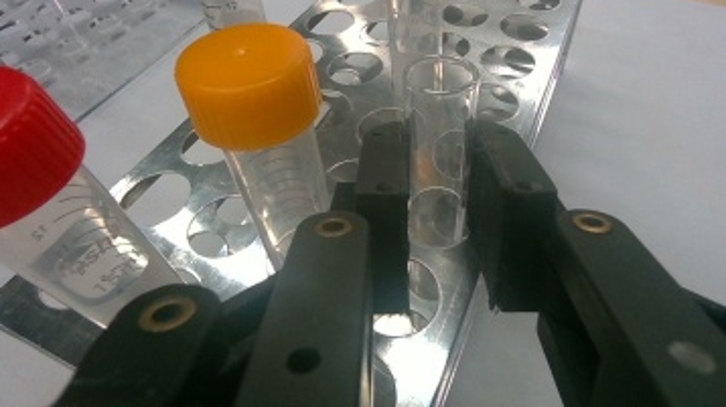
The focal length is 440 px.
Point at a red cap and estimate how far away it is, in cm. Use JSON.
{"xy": [31, 144], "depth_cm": 5.3}
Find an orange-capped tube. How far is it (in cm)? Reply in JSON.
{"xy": [246, 69], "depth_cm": 6.5}
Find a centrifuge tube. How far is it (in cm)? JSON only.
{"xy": [57, 231], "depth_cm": 6.2}
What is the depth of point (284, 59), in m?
0.07
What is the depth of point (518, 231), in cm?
7.7
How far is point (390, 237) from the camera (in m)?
0.08
